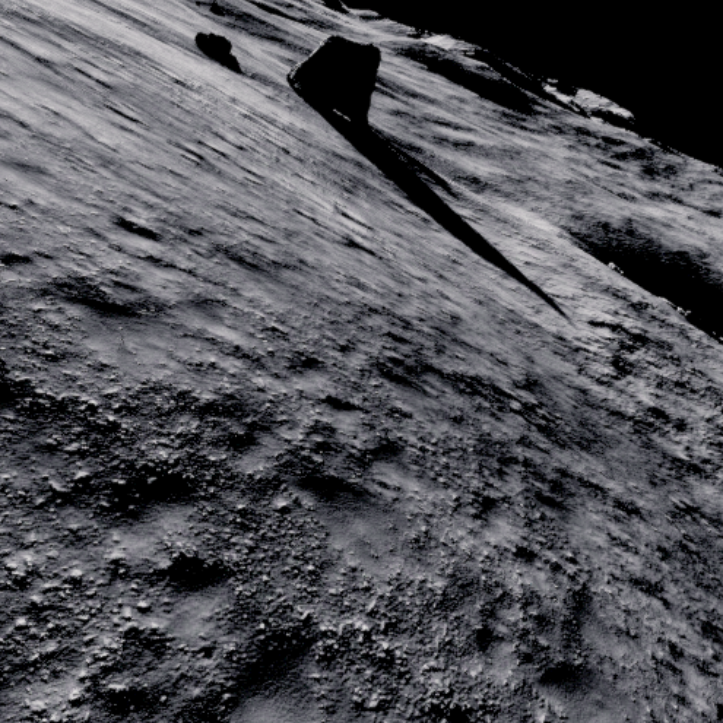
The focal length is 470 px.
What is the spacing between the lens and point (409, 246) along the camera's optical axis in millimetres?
20630

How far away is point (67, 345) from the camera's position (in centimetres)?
578

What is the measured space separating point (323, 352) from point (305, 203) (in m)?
9.04

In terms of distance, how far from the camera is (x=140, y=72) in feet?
62.1

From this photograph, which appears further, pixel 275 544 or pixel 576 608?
pixel 576 608

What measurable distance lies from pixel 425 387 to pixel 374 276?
16.7ft

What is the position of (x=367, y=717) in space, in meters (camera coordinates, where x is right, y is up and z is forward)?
(0.05, -3.59, 4.56)

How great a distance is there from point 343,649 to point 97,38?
83.1 ft

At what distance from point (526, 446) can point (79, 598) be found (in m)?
10.2

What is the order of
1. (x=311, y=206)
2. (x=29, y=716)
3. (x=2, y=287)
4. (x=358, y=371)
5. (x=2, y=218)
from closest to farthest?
(x=29, y=716) → (x=2, y=287) → (x=2, y=218) → (x=358, y=371) → (x=311, y=206)

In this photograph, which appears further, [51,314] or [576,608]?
[576,608]

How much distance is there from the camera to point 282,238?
12.7m

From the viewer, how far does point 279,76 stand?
1928 inches

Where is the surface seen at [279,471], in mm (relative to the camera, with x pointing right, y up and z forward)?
(-1131, -1506, 6264)

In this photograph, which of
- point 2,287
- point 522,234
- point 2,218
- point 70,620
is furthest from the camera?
point 522,234

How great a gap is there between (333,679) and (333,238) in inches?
502

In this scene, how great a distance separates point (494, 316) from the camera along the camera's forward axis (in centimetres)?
1960

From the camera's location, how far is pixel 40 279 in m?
6.35

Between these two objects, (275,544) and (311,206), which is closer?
(275,544)

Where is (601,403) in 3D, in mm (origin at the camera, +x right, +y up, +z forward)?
(9171, -1679, 18803)

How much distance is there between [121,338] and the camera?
6.43 metres

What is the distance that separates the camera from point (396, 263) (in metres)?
17.1

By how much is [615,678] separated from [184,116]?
19.6 metres
